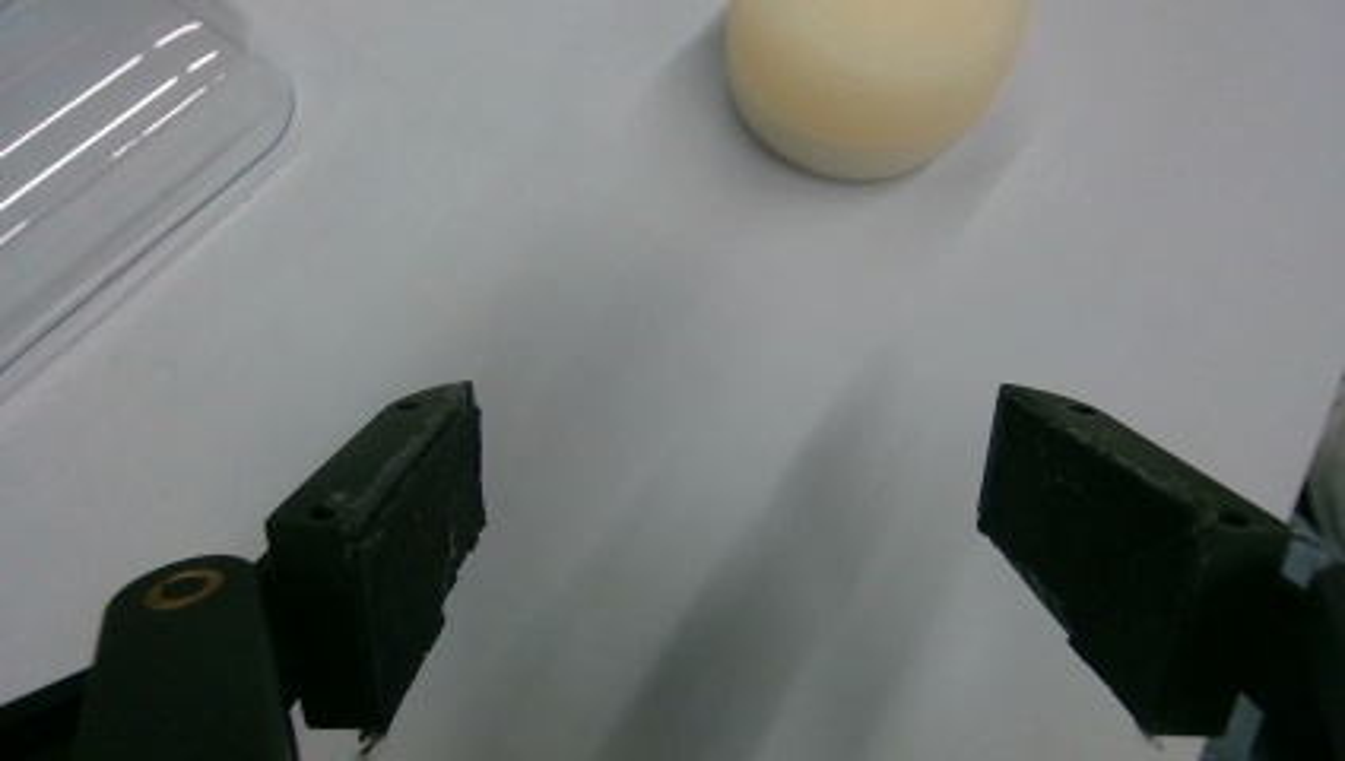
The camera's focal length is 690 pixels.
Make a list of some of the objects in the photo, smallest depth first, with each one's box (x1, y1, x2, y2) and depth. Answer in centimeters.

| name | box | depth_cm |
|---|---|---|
| cream round object | [726, 0, 1028, 181] | 14.6 |
| clear plastic tray | [0, 0, 292, 380] | 16.5 |

